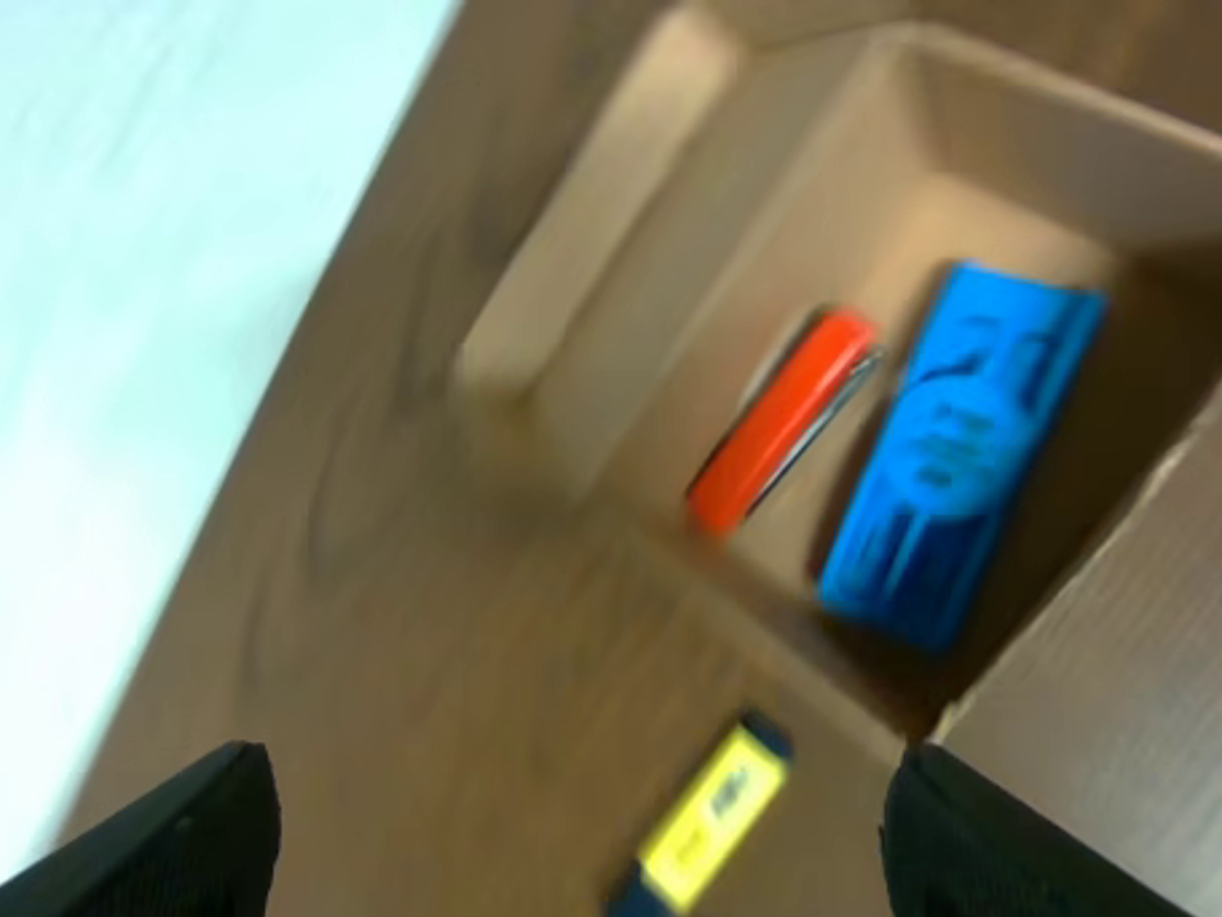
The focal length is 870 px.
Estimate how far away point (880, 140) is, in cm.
30.4
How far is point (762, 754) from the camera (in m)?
0.35
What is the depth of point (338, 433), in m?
0.50
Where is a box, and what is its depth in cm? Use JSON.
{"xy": [891, 151], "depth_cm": 31.5}
